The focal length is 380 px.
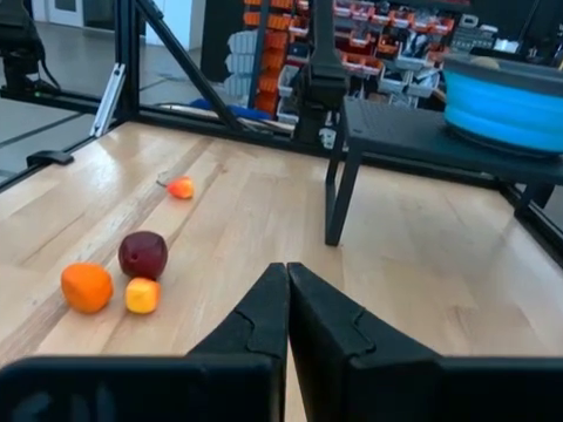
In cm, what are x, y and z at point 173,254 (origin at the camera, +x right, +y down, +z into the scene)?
(-11.7, 4.7, 39.5)

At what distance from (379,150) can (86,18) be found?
5415mm

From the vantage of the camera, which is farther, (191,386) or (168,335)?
(168,335)

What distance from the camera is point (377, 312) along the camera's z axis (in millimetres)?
378

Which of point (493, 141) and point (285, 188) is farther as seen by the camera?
point (285, 188)

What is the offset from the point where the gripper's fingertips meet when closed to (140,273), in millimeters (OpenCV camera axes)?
(-127, 37, 218)

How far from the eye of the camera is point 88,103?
2.455 feet

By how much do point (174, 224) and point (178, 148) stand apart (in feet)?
0.854

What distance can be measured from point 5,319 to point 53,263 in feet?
0.247

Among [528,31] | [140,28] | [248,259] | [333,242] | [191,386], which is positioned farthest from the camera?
[528,31]

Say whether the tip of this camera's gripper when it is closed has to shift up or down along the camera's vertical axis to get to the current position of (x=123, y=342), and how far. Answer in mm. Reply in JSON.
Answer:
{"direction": "down", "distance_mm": 85}

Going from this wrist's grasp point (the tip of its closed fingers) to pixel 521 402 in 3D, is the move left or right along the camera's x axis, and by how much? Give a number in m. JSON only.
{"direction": "right", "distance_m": 0.022}

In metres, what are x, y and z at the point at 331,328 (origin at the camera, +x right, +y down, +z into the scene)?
(0.008, 0.021, 0.067)

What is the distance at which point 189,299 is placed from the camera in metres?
0.341

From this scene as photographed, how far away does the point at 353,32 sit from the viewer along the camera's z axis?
218.5cm

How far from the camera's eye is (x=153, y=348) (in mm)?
287

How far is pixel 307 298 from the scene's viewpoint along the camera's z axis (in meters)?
0.081

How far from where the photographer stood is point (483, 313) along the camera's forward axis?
16.03 inches

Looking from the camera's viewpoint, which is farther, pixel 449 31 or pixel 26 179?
pixel 449 31

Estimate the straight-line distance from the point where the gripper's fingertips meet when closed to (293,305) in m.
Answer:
0.025

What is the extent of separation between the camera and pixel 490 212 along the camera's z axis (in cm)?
64.9

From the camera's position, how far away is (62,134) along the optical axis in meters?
2.800

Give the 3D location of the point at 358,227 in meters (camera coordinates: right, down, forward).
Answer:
(0.102, 0.023, 0.523)

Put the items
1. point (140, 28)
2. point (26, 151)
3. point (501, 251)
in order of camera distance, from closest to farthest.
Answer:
point (501, 251)
point (140, 28)
point (26, 151)

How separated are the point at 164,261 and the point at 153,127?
18.61 inches

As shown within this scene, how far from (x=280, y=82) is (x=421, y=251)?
194.7 centimetres

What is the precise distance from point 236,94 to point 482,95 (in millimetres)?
2612
